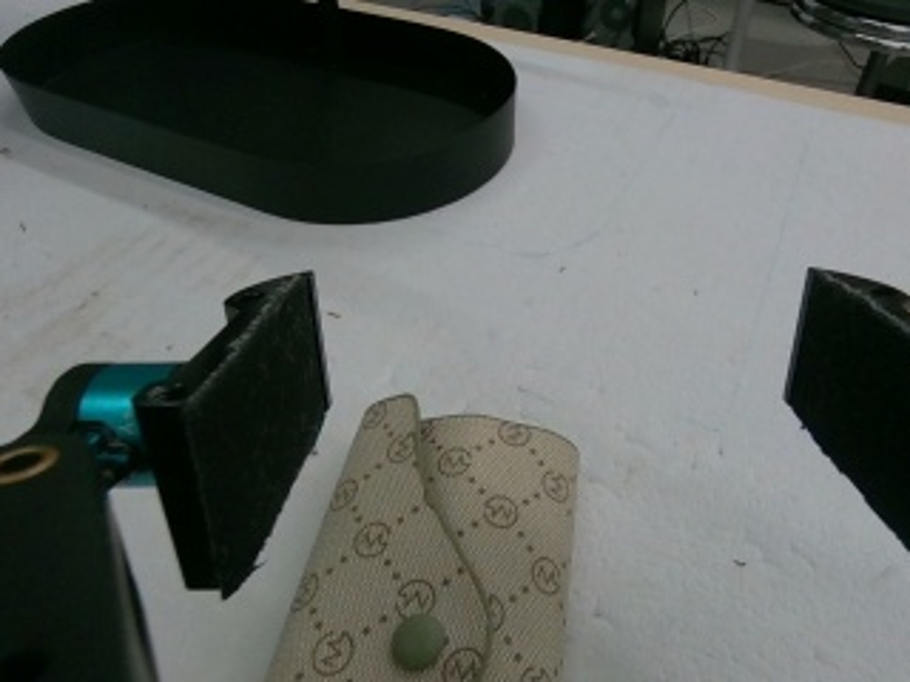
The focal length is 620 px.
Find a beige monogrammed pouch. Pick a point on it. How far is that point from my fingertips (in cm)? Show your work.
Where the fingertips would meet: at (557, 376), depth ≈ 11.2 cm
Beige monogrammed pouch: at (445, 541), depth ≈ 13.6 cm
Ahead = object depth - fingertip depth = 13.6 - 11.2 = 2.4 cm
Right of the fingertips ≈ -2.3 cm
Down from the fingertips ≈ 3.8 cm
Distance = sqrt(ahead^2 + right^2 + down^2) = sqrt(2.4^2 + (-2.3)^2 + 3.8^2) = 5.0 cm
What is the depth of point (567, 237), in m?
0.263
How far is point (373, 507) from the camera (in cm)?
14.4
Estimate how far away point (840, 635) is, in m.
0.150
